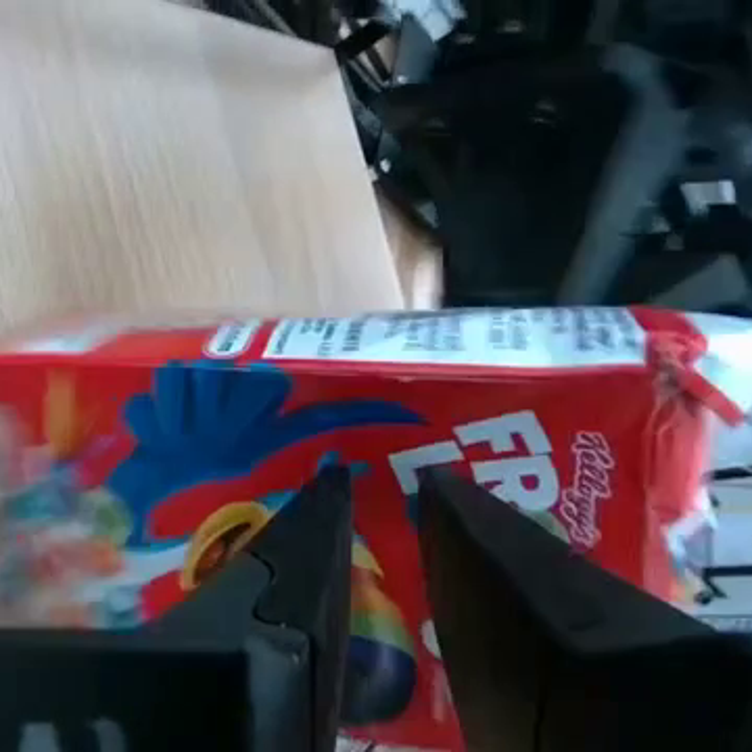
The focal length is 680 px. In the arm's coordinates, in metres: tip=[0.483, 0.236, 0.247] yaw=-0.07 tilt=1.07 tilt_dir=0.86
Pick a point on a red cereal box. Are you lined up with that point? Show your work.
Red cereal box: at (138, 435)
Going straight down, the gripper lands at: (384, 499)
Error right in the picture ≈ -0.026 m
Error up in the picture ≈ 0.012 m
Picture right, in the arm's axes = (cos(yaw), sin(yaw)) = (cos(-0.07), sin(-0.07)) = (0.998, -0.070)
Picture up, in the arm's axes = (-sin(yaw), cos(yaw)) = (0.070, 0.998)
Move = error right × picture right + error up × picture up = -0.026 × (0.998, -0.070) + 0.012 × (0.070, 0.998) = (-0.025, 0.014) m
New position = tip + move = (0.483, 0.236) + (-0.025, 0.014) = (0.458, 0.250) m
Length of the move = √((-0.025)² + 0.014²) = 0.029 m
Lined up (within 0.02 m)? 0.029 ≥ 0.02, so no
